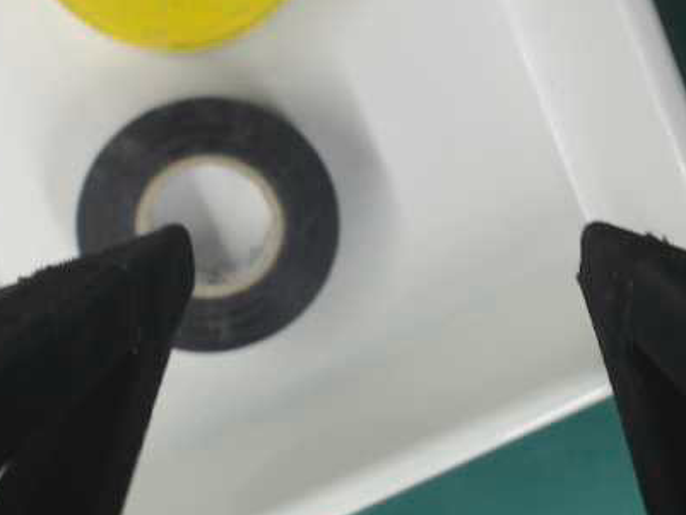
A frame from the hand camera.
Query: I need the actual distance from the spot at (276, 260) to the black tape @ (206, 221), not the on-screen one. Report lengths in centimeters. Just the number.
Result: 2.3
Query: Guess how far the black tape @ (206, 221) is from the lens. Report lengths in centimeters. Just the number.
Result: 29.9
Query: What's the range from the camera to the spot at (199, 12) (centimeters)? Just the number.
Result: 28.1
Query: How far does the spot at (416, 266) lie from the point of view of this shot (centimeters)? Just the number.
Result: 31.4
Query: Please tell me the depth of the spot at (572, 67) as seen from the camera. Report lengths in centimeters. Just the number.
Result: 30.2
